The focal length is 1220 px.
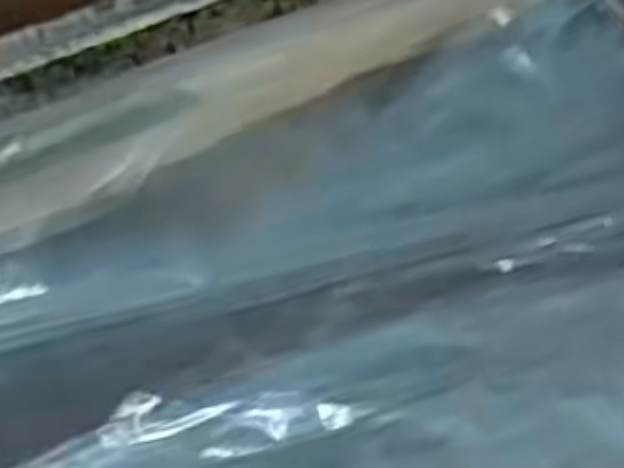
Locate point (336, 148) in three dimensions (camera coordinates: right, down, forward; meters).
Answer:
(0.007, -0.026, 0.379)

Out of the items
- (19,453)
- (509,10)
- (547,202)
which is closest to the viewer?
(19,453)

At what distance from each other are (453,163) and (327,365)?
85 mm

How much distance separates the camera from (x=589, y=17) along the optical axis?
0.434 m

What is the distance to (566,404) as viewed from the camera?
0.338 m

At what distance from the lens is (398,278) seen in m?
0.355

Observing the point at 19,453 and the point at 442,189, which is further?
the point at 442,189

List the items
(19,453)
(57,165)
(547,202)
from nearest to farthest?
(19,453)
(57,165)
(547,202)

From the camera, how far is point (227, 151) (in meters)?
0.367

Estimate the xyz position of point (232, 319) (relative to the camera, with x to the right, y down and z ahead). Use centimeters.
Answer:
(-2.2, 2.4, 34.3)

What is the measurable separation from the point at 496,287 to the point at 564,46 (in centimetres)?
10.9

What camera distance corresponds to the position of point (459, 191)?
37.7 cm

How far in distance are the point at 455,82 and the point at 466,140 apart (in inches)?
1.05

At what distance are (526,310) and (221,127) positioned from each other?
103 millimetres

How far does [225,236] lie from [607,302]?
0.357 feet

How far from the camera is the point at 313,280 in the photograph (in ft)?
1.158

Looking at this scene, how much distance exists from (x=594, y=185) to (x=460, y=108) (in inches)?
1.91

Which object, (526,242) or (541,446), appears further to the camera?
(526,242)

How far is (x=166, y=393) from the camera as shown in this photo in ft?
1.073

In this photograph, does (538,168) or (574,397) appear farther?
(538,168)

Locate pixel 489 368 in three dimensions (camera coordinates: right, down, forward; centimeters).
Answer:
(4.7, 3.6, 34.2)

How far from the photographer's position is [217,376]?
332 millimetres

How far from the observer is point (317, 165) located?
0.374m
